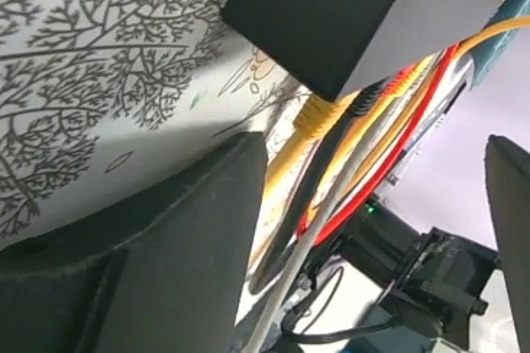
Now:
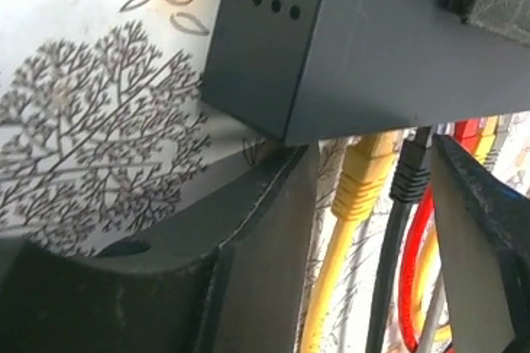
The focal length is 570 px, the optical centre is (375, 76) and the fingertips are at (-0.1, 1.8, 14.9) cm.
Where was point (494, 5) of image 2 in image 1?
out of view
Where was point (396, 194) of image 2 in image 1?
[350, 109]
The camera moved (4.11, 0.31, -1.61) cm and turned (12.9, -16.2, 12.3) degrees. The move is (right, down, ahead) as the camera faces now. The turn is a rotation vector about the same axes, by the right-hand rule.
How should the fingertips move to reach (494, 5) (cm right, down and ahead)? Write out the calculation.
Match in image 1: out of view, so can't triangulate
Depth ≈ 13.3 cm
Right of the camera = (x − centre x) × depth / focal length = (494 − 375) × 13.3 / 570 = 2.8 cm
Down from the camera = (y − centre y) × depth / focal length = (5 − 76) × 13.3 / 570 = -1.7 cm
Offset = (right, down, depth) − fingertips = (2.8, -1.7, 13.3) − (-0.1, 1.8, 14.9) = (2.9, -3.5, -1.6) cm
Is that point where the fingertips would close? no
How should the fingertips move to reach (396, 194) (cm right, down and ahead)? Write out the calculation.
Match in image 1: (350, 109)
Lens distortion: small
Corrected for the turn = (350, 109) rotated by (-12.9, 16.2, -12.3) degrees = (539, 231)
Shift in x = 539 − 396 = 143 px
Pixels from centre = 539 − 375 = 164 px
Depth = (focal length × move right − pixels from centre × move ahead) / shift = (570 × 4.11 − 164 × (-1.61)) / 143 = (2342.7 − (-264.04)) / 143 = 2606.74 / 143 = 18.2 cm
Right of the camera = (x − centre x) × depth / focal length = (396 − 375) × 18.2 / 570 = 0.7 cm
Down from the camera = (y − centre y) × depth / focal length = (194 − 76) × 18.2 / 570 = 3.8 cm
Offset = (right, down, depth) − fingertips = (0.7, 3.8, 18.2) − (-0.1, 1.8, 14.9) = (0.8, 2.0, 3.3) cm
Is that point where the fingertips would close? no
